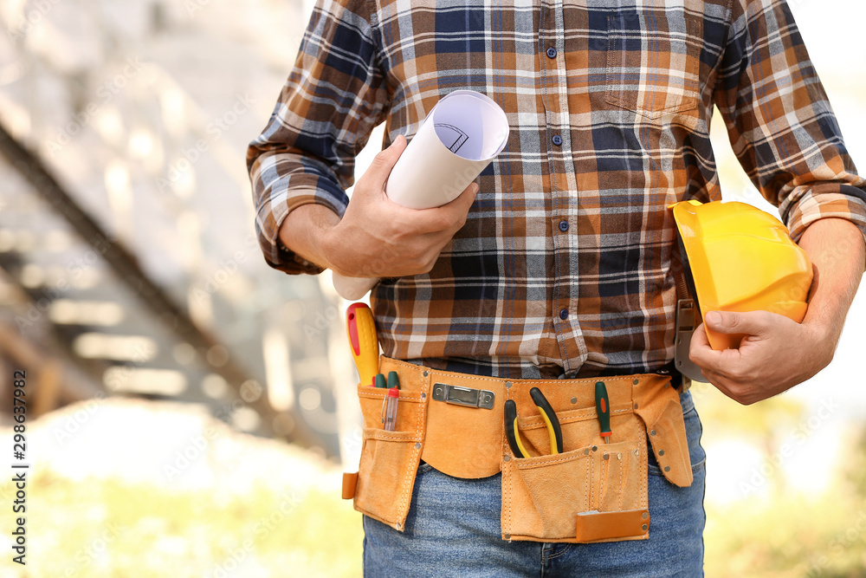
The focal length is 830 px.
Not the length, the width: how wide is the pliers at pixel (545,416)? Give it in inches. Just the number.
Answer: 2.6
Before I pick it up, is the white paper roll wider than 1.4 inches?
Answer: yes
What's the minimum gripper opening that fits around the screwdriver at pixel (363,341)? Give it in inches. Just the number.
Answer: 1.4
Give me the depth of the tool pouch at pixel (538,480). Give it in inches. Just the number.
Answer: 35.9
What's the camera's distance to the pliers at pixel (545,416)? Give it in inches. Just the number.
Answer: 36.1
